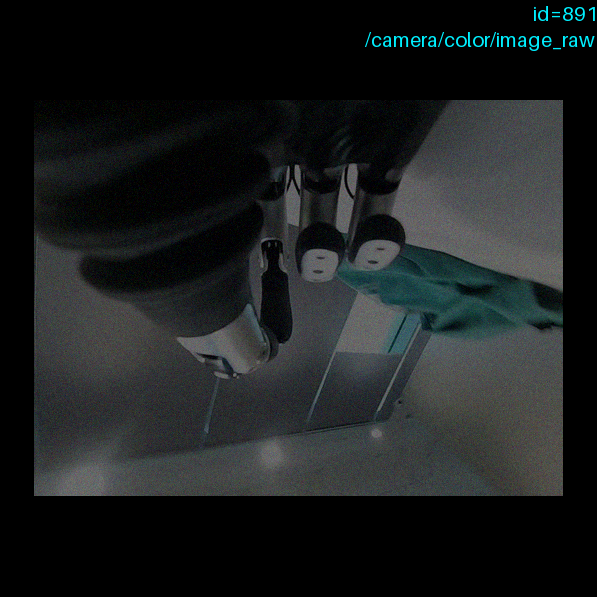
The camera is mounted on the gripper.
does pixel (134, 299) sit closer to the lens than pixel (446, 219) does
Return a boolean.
true

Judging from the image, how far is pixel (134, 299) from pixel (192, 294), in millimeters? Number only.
13

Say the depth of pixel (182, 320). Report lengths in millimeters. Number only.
75

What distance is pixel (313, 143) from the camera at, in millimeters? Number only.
68

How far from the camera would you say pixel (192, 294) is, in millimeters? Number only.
66

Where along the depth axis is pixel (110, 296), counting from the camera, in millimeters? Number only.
59

